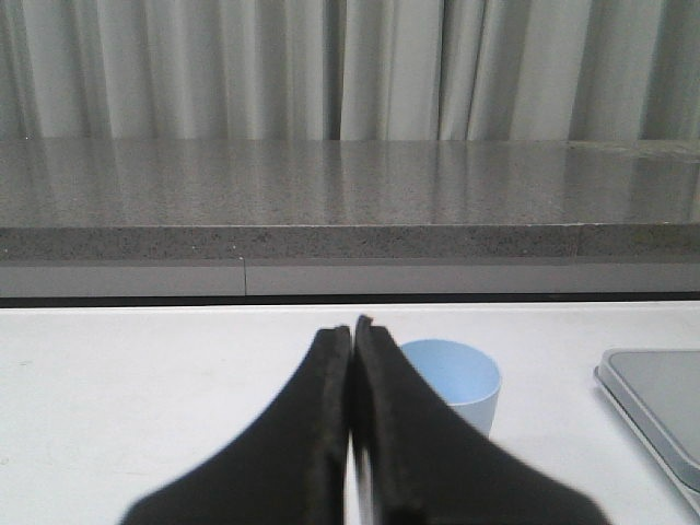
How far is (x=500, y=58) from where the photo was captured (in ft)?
3.732

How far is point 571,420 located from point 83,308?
20.04 inches

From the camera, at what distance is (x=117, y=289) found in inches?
24.20

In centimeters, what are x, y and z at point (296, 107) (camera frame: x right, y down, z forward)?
(-11.7, -28.2, 116.1)

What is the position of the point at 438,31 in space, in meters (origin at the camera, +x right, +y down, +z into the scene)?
(0.178, -0.422, 1.098)

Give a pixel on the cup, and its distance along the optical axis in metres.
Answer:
(457, 377), 0.381 metres

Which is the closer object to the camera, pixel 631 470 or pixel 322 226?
pixel 631 470

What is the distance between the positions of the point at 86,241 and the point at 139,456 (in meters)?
0.283

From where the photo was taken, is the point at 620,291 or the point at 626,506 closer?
the point at 626,506

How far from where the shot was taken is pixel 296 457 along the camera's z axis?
0.069 m

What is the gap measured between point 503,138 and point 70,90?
0.950m

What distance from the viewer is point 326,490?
0.212 ft

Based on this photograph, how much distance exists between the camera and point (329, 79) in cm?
113.5

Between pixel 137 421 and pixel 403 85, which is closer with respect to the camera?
pixel 137 421

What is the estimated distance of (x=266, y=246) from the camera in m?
0.591

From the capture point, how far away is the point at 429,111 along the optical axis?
3.746 feet

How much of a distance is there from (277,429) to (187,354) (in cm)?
46.9

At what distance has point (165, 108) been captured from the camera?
1157 mm
